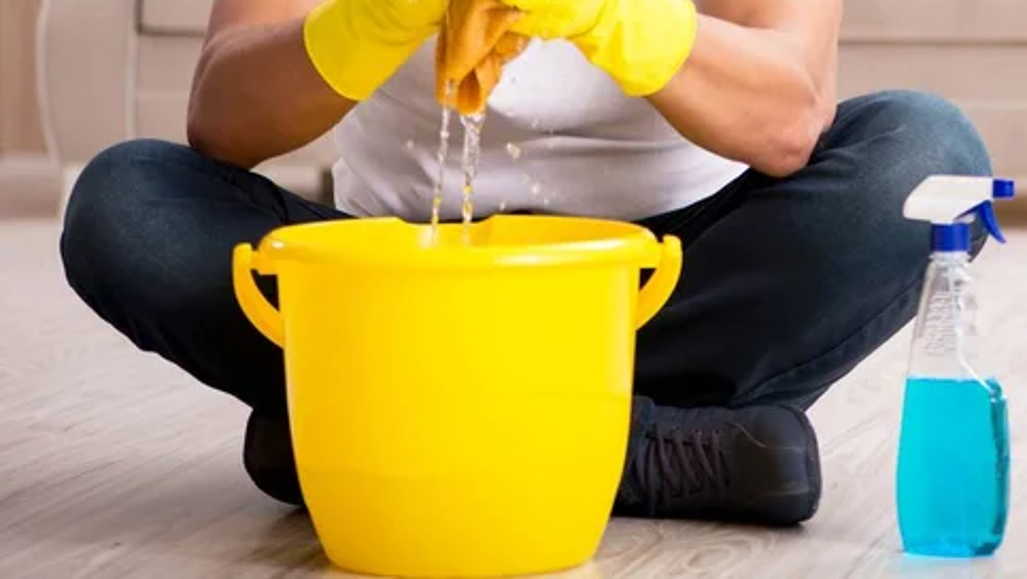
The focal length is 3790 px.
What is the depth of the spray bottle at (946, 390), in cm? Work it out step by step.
Edge pixels: (955, 176), (950, 559)
Real size ~ 22.9 cm
Size in pixels = sqrt((955 - 950)**2 + (559 - 176)**2) = 383 px
Depth = focal length * real size / size in pixels = 3790 * 22.9 / 383 = 226.6 cm
